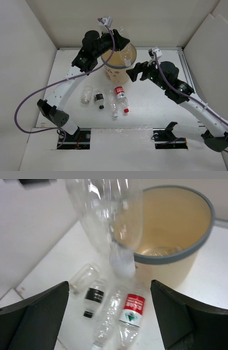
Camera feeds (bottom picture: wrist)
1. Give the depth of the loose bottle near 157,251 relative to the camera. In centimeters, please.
56 cm from the camera.
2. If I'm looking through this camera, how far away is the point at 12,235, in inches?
The depth is 25 in.
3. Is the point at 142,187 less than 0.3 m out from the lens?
No
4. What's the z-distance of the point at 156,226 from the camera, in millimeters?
The point at 156,226 sits about 493 mm away.
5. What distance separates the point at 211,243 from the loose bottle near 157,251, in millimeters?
My estimate is 200 mm.
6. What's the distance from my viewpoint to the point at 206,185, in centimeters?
50 cm, roughly.
